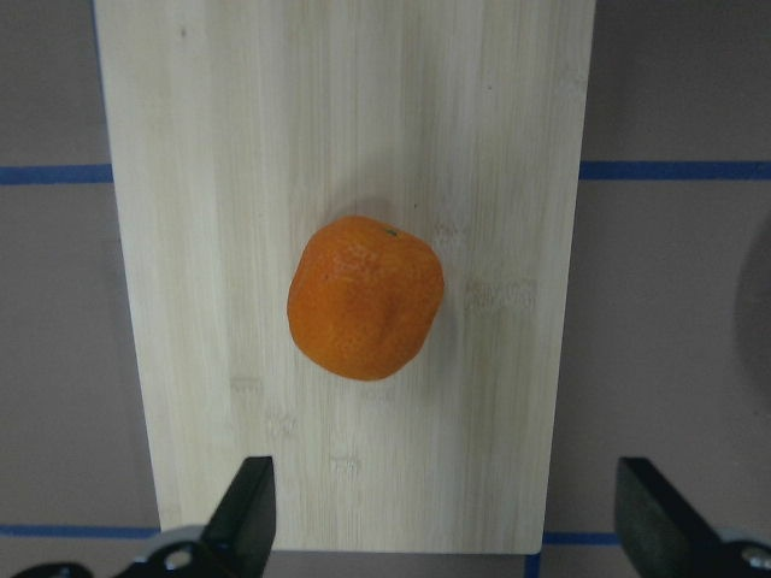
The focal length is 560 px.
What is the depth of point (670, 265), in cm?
27.1
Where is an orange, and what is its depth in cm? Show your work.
Pixel: (368, 283)
Endpoints: (333, 371), (392, 226)
Size in the image = √((392 - 333)² + (371 - 226)²) = 157 px
Actual size ≈ 6.4 cm
Depth = focal length × actual size / size in the image = 560 × 6.4 / 157 = 22.8 cm
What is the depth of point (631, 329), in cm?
28.0
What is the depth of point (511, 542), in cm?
30.5
